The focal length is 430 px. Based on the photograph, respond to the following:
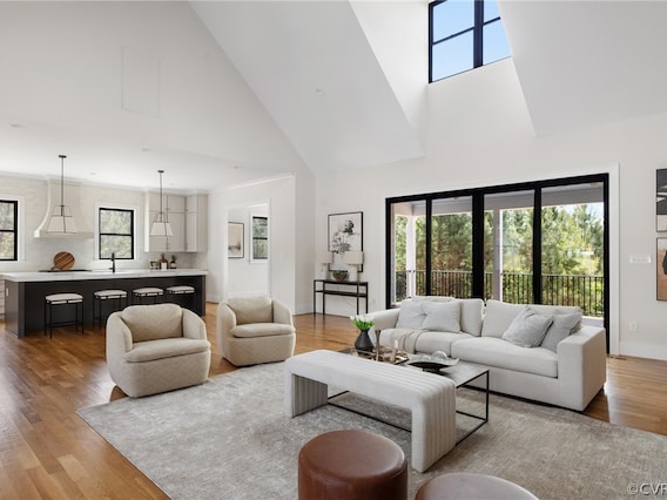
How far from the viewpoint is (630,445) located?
277 cm

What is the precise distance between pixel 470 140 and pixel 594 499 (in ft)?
17.3

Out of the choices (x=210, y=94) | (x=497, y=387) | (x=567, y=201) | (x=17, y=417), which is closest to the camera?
(x=17, y=417)

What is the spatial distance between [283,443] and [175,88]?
5.61 meters

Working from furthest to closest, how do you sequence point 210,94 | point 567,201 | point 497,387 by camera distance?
point 210,94 > point 567,201 > point 497,387

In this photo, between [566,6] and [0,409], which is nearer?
[0,409]

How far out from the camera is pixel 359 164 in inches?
313

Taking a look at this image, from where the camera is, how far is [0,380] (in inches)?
159

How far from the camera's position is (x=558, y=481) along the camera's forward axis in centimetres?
234

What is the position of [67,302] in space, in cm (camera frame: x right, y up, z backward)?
(-390, -77, -620)

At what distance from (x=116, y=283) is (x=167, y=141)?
2744 millimetres

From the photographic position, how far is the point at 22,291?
611 centimetres

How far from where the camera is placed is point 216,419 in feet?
10.4

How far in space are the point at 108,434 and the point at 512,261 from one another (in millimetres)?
5441

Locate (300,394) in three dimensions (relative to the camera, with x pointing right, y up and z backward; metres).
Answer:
(-0.25, -1.10, -3.23)

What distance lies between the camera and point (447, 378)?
287 centimetres

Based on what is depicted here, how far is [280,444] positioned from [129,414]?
1302mm

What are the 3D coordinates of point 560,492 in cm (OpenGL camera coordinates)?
(118, -126, -223)

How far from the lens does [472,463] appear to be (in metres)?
2.54

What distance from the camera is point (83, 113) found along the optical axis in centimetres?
555

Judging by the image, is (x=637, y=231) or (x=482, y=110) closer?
(x=637, y=231)

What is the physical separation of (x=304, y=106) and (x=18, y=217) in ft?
19.6

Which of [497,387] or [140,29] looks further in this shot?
[140,29]
